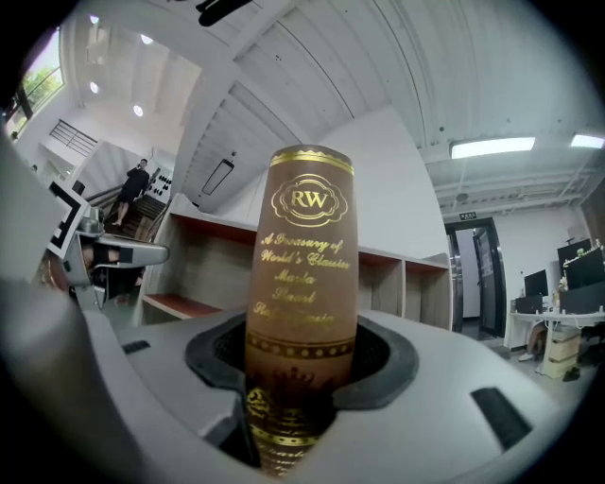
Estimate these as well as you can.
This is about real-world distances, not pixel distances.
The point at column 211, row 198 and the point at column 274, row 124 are two hundred seventy-two centimetres apart.
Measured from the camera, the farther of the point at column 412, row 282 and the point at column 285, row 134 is the point at column 285, row 134.
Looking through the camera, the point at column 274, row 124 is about one hundred forty-seven centimetres away.
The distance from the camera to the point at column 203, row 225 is thirty-two centimetres.
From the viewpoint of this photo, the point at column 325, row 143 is one hundred thirty-eight centimetres away.
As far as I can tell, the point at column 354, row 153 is one hundred five centimetres from the camera.
